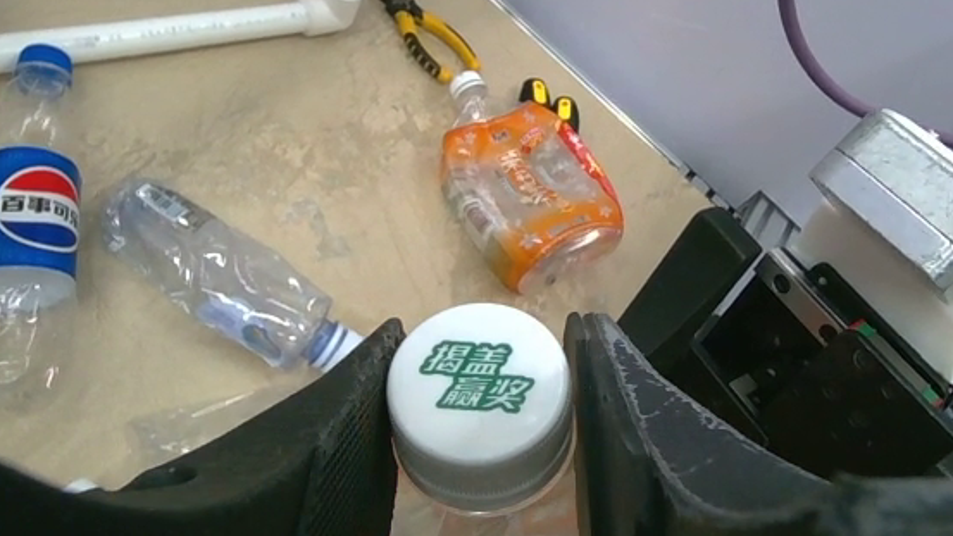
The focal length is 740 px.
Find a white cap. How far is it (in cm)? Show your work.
Pixel: (481, 412)
Edge pixels: (470, 304), (489, 510)
Size in pixels = √((489 - 470)² + (510 - 304)²) = 207 px
Real size ≈ 3.2 cm
Depth = focal length × real size / size in pixels = 740 × 3.2 / 207 = 11.4 cm
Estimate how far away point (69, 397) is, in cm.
41.5
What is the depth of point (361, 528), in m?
0.097
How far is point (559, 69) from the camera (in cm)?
78.2
